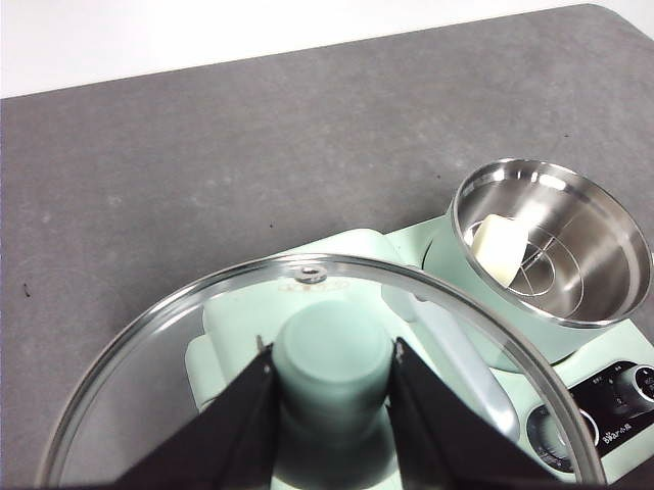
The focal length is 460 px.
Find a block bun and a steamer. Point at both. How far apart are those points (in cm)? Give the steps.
Block bun: pixel (498, 248), depth ≈ 36.6 cm
Steamer: pixel (552, 240), depth ≈ 42.3 cm
Gap across the image ≈ 6.9 cm
Depth gap = 42.3 - 36.6 = 5.7 cm
Straight-line distance = √(gap across the image² + depth gap²) = √(6.9² + 5.7²) = 8.9 cm
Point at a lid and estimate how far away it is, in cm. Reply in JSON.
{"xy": [308, 379], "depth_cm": 9.6}
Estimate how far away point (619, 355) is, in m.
0.399
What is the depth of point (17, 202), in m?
0.473
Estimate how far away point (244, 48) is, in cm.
65.2
